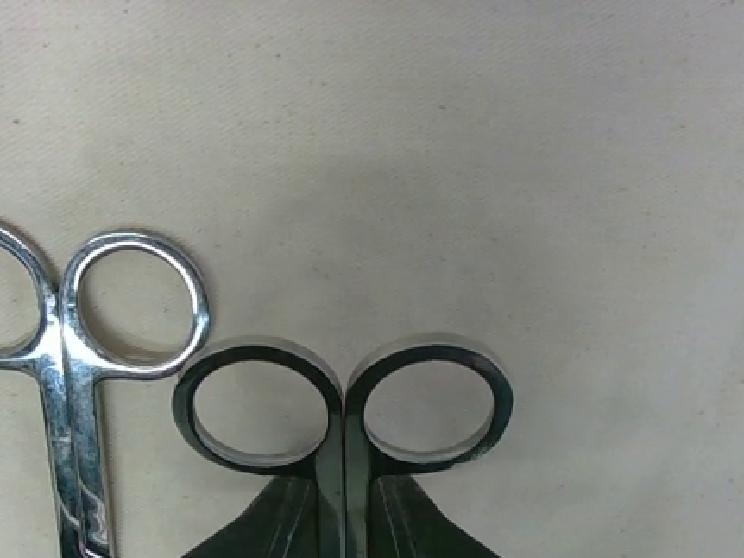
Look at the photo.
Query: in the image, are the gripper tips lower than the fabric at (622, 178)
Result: yep
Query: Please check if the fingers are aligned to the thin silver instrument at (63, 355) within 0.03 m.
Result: nope
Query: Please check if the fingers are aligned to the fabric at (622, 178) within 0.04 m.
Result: nope
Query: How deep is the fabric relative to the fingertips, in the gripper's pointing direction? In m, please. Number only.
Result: 0.026
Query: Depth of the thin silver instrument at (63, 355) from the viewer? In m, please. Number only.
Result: 0.127
